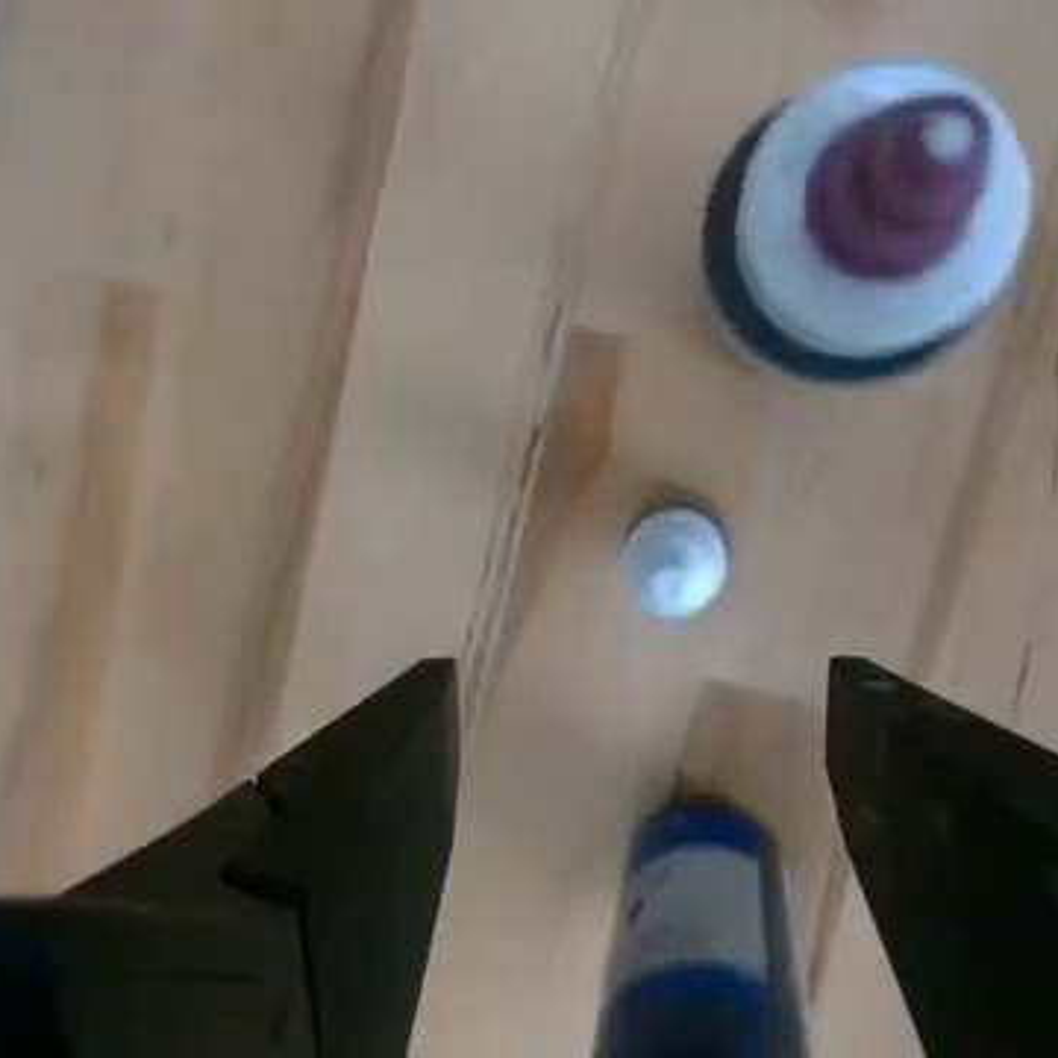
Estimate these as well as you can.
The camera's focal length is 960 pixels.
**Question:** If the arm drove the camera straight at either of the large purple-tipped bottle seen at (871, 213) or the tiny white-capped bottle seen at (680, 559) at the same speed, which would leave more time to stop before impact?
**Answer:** the tiny white-capped bottle

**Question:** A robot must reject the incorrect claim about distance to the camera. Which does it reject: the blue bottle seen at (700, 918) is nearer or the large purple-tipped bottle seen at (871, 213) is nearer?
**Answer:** the blue bottle is nearer

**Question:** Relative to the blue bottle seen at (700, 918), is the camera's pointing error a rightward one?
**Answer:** no

